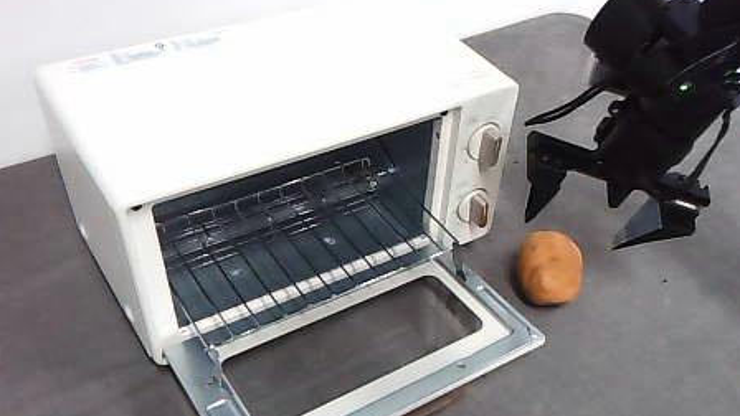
How wide must the gripper open to fit around the potato? Roughly is fine. Say it as you would aloud.

three inches

The oven vs the potato, which is nearer the lens?

the oven

